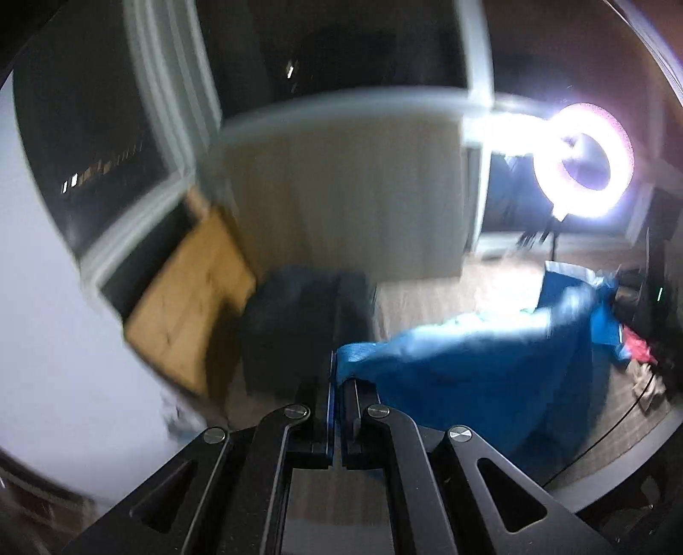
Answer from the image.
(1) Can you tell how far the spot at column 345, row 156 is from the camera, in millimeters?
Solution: Depth: 492mm.
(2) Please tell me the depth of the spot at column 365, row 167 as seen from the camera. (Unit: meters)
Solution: It's about 0.504m away.
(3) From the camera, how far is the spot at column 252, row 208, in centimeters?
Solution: About 59.0cm.
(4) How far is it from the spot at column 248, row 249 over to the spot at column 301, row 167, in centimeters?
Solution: I'd say 27.1cm.
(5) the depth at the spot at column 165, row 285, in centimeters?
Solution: Roughly 41.3cm.
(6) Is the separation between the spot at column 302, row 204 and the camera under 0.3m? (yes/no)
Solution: No
